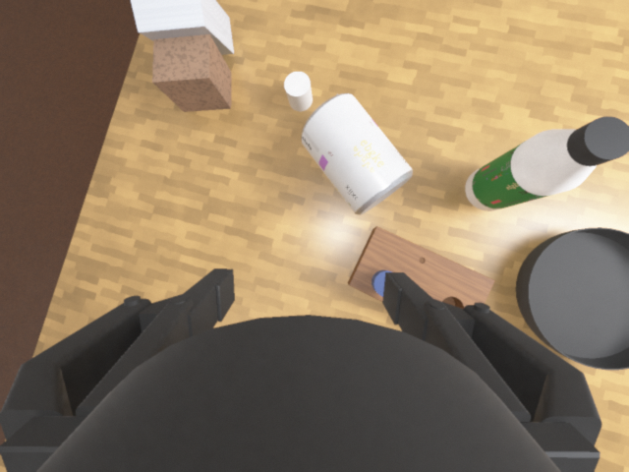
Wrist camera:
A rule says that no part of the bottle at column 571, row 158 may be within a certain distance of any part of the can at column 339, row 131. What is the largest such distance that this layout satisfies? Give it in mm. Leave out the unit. 75
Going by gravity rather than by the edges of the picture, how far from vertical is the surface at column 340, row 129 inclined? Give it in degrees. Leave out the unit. 82
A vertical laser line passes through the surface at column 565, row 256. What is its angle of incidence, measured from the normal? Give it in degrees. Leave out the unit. 0
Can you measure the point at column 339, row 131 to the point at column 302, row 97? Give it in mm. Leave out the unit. 92
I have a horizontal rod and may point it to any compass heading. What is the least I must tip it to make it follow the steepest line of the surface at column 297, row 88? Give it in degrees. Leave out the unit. 0
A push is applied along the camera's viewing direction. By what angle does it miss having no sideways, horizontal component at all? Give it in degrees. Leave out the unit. 6
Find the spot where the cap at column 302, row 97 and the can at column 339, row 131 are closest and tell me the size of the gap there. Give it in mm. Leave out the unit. 44
